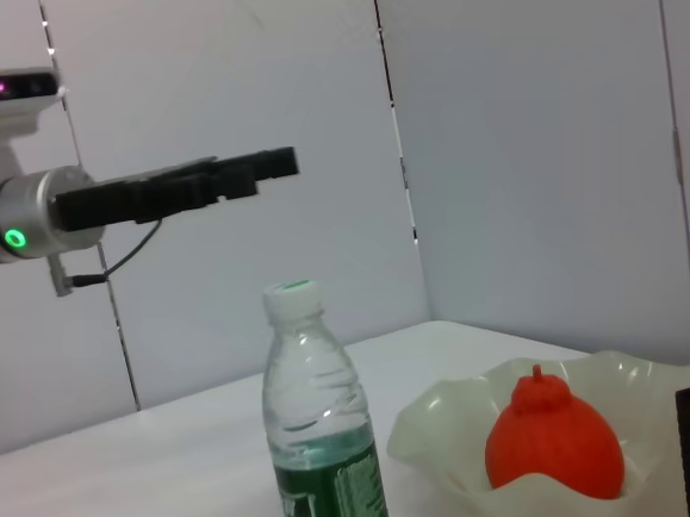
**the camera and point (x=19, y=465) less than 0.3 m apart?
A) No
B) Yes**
A

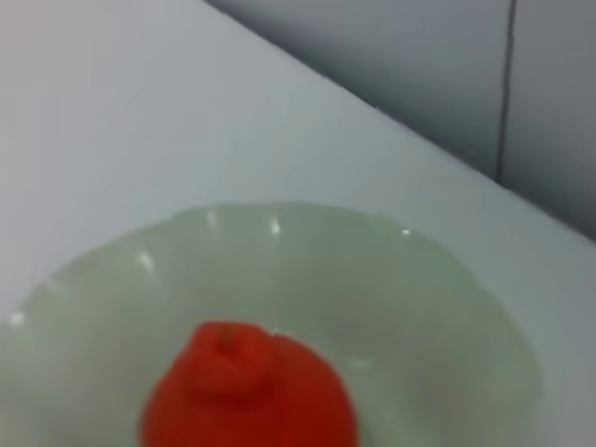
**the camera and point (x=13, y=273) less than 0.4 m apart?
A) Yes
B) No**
B

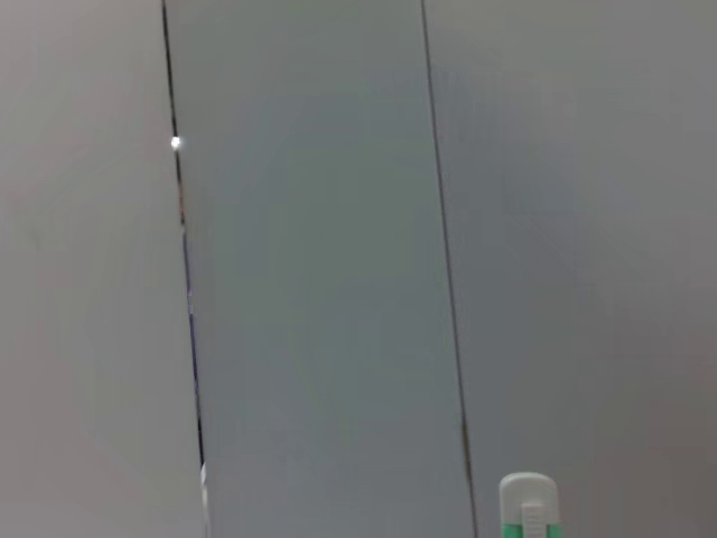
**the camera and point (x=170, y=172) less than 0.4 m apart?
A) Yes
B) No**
B

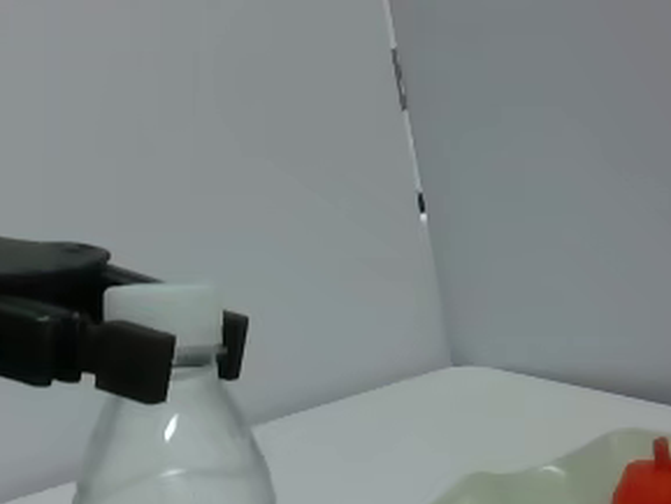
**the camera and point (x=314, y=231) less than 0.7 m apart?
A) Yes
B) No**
B

